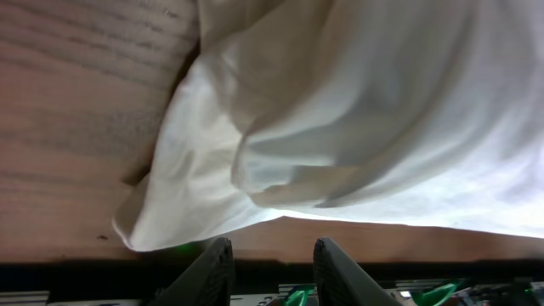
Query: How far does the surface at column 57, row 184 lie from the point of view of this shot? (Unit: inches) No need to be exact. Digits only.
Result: 6
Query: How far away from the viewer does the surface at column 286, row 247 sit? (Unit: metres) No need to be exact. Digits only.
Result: 0.26
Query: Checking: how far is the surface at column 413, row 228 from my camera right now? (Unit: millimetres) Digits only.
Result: 265
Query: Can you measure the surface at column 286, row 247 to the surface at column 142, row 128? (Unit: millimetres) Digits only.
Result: 184
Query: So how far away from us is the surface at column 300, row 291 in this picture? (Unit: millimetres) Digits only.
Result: 303
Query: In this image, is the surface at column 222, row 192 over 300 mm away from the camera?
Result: no
